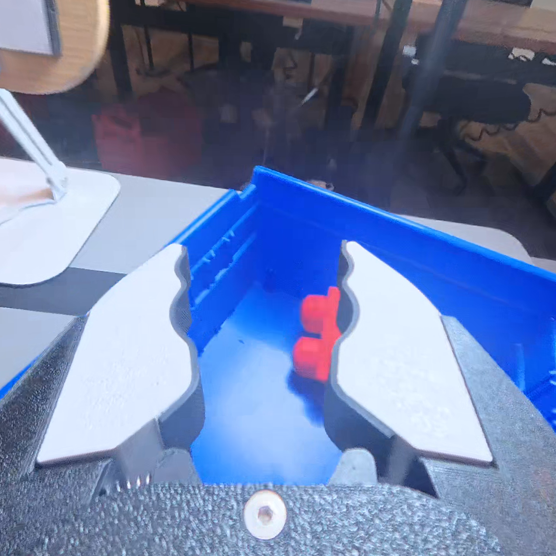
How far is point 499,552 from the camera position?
48mm

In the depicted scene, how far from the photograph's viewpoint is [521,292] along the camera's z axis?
0.217 metres

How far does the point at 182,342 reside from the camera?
0.083 metres

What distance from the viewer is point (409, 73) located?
0.396m

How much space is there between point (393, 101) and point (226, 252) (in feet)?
6.197

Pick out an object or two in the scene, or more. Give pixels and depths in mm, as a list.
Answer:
- red two-stud block (315, 358): 229 mm
- blue bin (436, 258): 228 mm

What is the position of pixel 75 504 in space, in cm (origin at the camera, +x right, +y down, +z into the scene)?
(-3.1, 3.5, 5.4)

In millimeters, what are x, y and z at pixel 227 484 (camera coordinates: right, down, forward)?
(-29, 117, 203)

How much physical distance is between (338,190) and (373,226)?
1.506 m

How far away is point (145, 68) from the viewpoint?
256.3 cm

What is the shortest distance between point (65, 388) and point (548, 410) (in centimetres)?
21.8

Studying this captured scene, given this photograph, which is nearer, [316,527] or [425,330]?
[316,527]

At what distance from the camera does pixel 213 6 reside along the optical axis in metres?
1.128

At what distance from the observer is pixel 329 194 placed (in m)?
0.232

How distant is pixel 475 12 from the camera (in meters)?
1.391

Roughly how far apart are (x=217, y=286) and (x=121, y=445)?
0.179 metres
